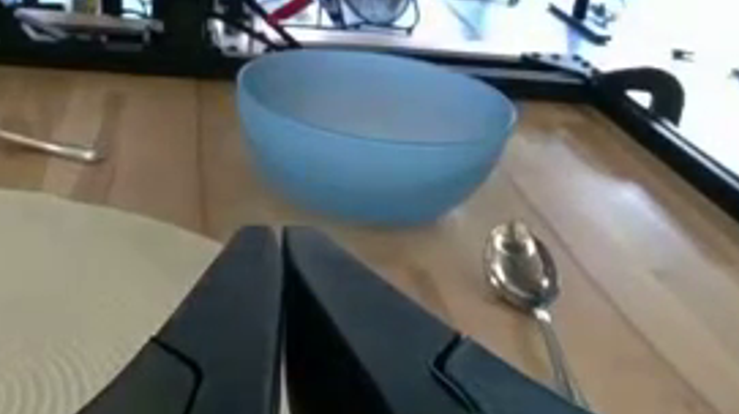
(1) Tell me how far into the scene the spot at (74,221) sits, measured from the camera. Use a full sentence.
Solution: Along the camera's viewing axis, the spot at (74,221) is 47.9 centimetres out.
(2) Which object lies further away from the lens, the spot at (156,175) or the spot at (88,279)? Use a full sentence.
Solution: Comparing the spot at (88,279) and the spot at (156,175), the more distant object is the spot at (156,175).
(3) Estimate the camera's range to the spot at (494,83). Use a full sentence.
Solution: From the look of it, the spot at (494,83) is 79.9 centimetres from the camera.
(4) At what distance from the camera does the spot at (91,156) appear? Use a full sentence.
Solution: The distance from the camera to the spot at (91,156) is 56.0 centimetres.
(5) I'm wondering how far the spot at (91,156) is from the spot at (494,83). Use a full sentence.
Solution: Between the spot at (494,83) and the spot at (91,156), the distance is 38.1 centimetres.
